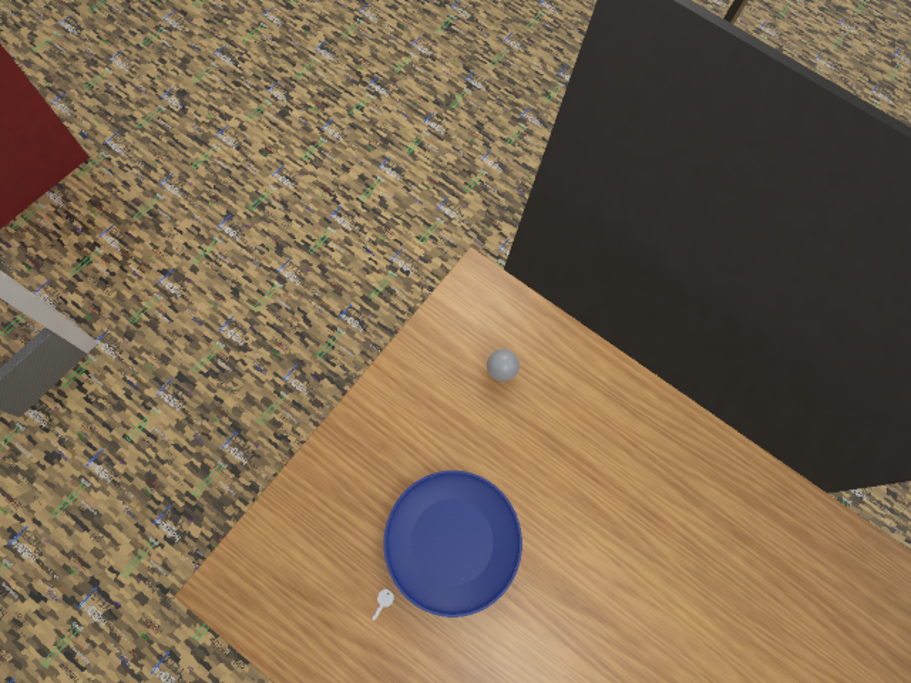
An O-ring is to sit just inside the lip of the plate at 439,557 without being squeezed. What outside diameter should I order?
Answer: 24.3 cm
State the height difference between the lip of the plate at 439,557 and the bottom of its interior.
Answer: 2.6 cm
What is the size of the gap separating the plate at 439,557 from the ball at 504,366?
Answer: 19.0 cm
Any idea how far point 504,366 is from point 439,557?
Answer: 37.6 cm
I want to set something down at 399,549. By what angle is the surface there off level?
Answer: 26 degrees
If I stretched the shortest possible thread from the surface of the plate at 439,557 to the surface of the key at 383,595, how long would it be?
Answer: 2.6 cm
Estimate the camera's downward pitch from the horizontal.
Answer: 69 degrees
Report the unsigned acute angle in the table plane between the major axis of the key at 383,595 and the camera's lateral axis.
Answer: 50 degrees
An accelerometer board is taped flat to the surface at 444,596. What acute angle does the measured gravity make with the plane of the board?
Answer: 66 degrees
